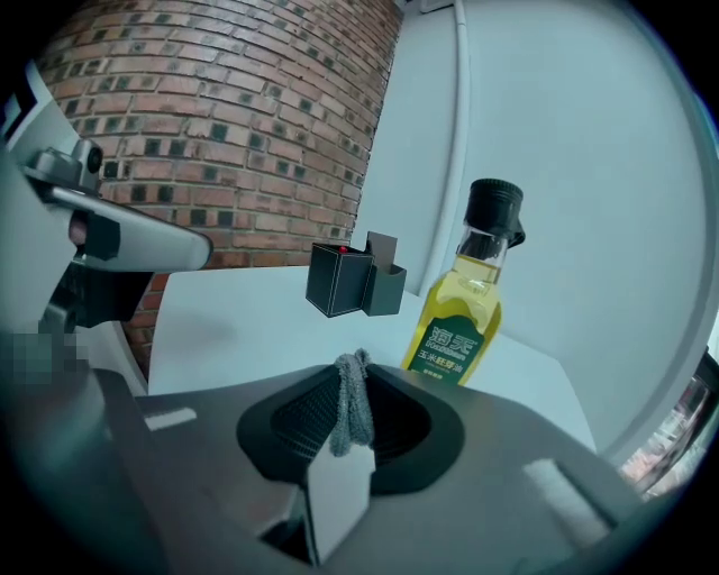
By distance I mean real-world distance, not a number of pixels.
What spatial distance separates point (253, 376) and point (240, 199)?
1.557 feet

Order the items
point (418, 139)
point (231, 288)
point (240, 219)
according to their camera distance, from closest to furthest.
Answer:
point (231, 288), point (240, 219), point (418, 139)

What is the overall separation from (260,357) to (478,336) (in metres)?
0.211

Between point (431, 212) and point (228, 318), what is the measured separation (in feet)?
1.893

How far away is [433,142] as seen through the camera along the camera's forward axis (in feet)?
1.465

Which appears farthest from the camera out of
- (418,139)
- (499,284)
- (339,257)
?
(418,139)

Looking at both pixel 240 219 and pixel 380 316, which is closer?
pixel 380 316

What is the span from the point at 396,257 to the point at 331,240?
27.3 centimetres

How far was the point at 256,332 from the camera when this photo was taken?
0.209m

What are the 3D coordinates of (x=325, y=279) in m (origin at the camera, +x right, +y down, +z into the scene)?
(-0.053, -0.004, 0.284)

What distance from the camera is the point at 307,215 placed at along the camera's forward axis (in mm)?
567

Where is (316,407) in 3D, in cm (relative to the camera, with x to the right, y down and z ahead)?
(-2.0, 6.3, 7.2)

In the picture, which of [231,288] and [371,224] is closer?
[231,288]

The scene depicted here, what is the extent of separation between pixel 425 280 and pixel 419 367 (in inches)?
17.29

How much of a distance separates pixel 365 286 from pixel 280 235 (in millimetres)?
376

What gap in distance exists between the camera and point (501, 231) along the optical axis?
0.075 m

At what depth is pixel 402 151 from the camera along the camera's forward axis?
0.532 m

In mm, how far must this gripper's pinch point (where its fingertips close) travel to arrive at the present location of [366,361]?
16

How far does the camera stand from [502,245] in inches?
3.08

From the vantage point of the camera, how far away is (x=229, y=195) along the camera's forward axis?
37.5 cm

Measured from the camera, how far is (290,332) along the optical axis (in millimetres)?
229

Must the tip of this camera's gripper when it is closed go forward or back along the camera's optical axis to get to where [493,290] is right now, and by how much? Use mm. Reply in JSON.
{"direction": "back", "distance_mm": 22}

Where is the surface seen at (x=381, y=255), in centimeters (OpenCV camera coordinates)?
(5.4, -5.5, 35.7)

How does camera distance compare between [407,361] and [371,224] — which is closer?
[407,361]

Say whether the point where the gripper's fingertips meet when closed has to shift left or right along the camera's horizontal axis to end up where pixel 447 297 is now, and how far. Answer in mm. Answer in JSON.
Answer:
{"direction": "right", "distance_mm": 63}

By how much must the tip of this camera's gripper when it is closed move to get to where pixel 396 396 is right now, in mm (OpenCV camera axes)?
(26, 3, -35)

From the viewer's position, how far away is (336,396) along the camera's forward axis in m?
0.089
